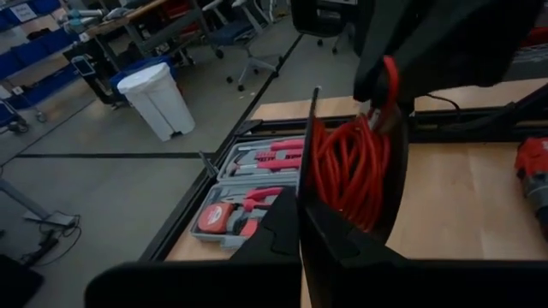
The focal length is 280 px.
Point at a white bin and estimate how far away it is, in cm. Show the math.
Position in the image: (149, 89)
Opposite edges: (140, 71), (170, 135)
Size in pixels = sqrt((170 - 140)^2 + (135 - 71)^2) = 71 px
Real size ≈ 62.0 cm
Depth = focal length * real size / size in pixels = 280 * 62.0 / 71 = 244.5 cm
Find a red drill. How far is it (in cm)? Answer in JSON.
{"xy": [532, 159], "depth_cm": 34.7}
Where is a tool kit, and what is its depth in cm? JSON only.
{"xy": [236, 204], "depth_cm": 50.9}
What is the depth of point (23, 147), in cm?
394.4
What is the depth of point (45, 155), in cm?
345.8
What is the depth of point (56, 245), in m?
1.972
